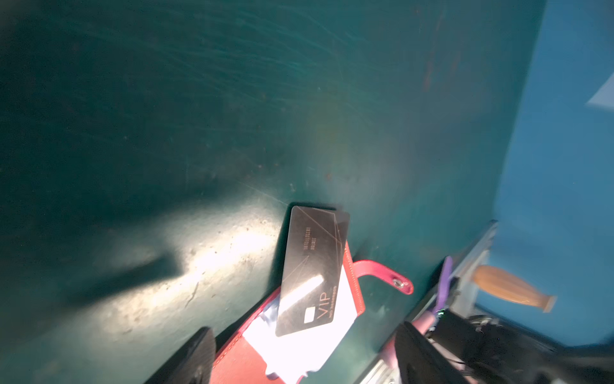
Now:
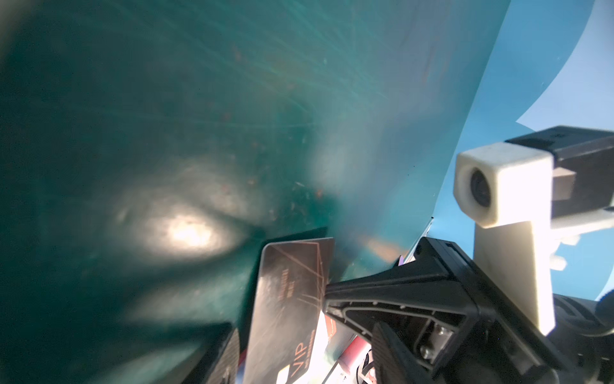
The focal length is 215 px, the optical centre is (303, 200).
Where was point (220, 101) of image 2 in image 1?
[256, 114]
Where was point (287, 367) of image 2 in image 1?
[313, 307]
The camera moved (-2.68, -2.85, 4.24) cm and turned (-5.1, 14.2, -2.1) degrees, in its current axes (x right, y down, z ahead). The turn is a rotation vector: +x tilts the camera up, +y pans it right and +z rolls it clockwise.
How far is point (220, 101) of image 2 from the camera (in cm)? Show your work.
Match in image 1: (256, 114)
Lens distortion: small
Corrected for the turn = (256, 114) rotated by (5.1, -14.2, 2.1) degrees = (196, 79)
Disparity in x = 196 - 220 = -24 px
Pixels from centre = 196 - 303 = -107 px
Depth = (focal length · move right - pixels from centre · move ahead) / disparity = (215 · (-2.68) - (-107) · 4.24) / (-24) = (-576.2 - (-453.68)) / (-24) = -122.52 / (-24) = 5.1 cm
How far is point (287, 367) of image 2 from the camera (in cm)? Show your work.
Match in image 1: (313, 307)
Lens distortion: small, but non-square pixels can throw off triangulation
Depth ≈ 12.5 cm
